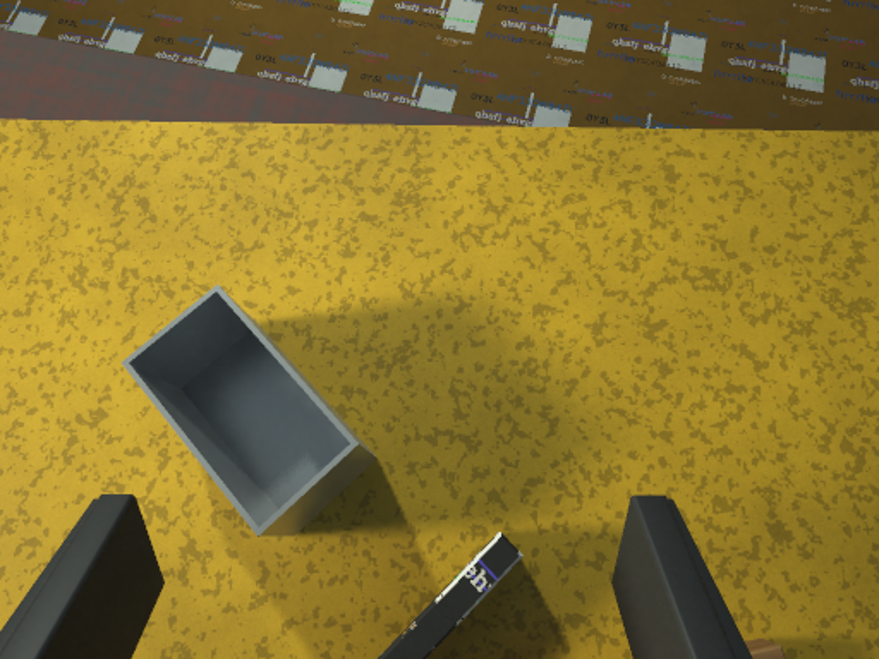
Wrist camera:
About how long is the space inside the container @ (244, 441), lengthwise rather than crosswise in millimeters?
65

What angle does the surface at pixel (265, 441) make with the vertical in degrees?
90

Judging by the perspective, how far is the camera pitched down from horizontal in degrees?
72

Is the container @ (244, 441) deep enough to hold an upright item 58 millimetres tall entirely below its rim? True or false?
False.

